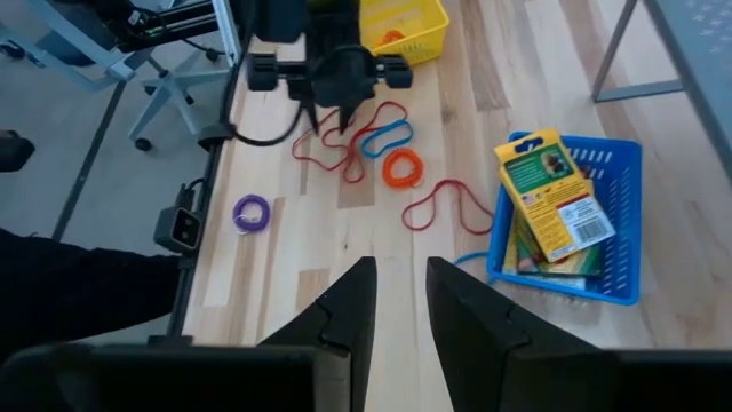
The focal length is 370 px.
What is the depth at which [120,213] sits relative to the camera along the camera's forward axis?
1671mm

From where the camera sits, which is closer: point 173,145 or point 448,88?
point 448,88

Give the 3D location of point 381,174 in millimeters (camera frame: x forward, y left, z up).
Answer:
(457, -18, 41)

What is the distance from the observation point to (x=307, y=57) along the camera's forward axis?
38.1 cm

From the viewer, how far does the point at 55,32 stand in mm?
1358

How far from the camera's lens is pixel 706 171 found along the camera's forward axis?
364 mm

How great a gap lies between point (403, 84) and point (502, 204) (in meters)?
0.176

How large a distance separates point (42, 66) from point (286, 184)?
9.874ft

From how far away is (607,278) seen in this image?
326 millimetres

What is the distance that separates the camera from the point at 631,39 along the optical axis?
17.85 inches

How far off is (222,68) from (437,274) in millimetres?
1972

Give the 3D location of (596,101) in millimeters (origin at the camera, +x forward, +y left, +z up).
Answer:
(428, -268, 124)

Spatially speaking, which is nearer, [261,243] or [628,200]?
[628,200]

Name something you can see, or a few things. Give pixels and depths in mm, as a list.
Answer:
- blue bin (623, 229): 323 mm

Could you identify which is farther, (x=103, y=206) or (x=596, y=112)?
(x=103, y=206)

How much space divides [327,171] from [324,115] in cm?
9.6

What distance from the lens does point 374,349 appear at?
369 millimetres

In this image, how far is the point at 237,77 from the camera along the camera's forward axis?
61.2 cm
